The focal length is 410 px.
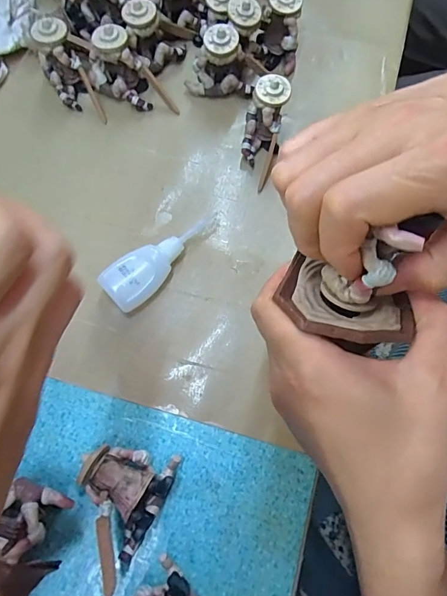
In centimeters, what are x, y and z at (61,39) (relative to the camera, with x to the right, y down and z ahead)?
(-12.8, -20.4, 31.9)

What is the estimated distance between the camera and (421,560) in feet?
0.55

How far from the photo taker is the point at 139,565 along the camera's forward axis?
0.27 meters

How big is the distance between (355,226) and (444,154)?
0.04 meters

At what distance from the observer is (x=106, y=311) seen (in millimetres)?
309

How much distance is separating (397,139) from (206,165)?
0.712 feet

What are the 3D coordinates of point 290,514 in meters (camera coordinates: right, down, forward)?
(0.045, 0.143, 0.272)

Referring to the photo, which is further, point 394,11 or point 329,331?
point 394,11

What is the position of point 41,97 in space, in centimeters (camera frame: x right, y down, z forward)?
(-16.4, -18.1, 36.5)

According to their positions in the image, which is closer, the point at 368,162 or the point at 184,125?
the point at 368,162

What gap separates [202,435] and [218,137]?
0.25 meters

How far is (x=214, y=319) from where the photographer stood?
306mm

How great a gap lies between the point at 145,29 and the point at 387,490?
1.182 ft

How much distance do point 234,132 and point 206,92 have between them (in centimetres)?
4.3

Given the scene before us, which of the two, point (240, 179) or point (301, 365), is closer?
point (301, 365)

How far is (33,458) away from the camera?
28.1 cm

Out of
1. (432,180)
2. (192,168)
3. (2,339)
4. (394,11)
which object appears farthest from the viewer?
(394,11)

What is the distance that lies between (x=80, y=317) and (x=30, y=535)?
5.51 inches

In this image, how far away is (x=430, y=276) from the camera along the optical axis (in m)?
0.17

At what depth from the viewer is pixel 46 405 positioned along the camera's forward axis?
0.29 m

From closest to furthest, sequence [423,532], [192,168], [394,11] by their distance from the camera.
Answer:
[423,532] → [192,168] → [394,11]

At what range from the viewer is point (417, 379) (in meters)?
0.17

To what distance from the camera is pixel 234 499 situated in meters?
0.27
